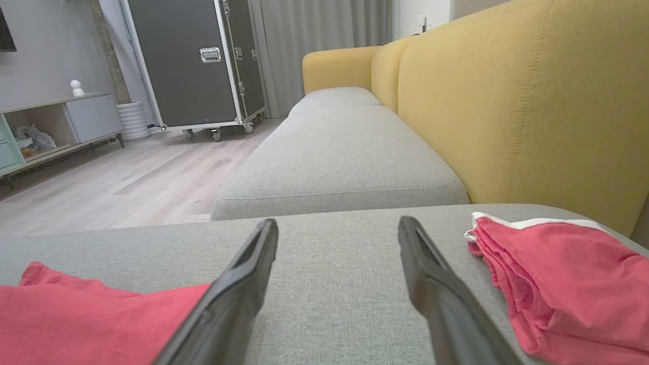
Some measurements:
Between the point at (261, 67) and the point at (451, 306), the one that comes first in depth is the point at (451, 306).
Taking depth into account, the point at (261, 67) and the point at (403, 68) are 2.451 m apart.
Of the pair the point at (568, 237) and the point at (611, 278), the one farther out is the point at (568, 237).
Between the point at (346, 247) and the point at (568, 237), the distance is 0.215 m.
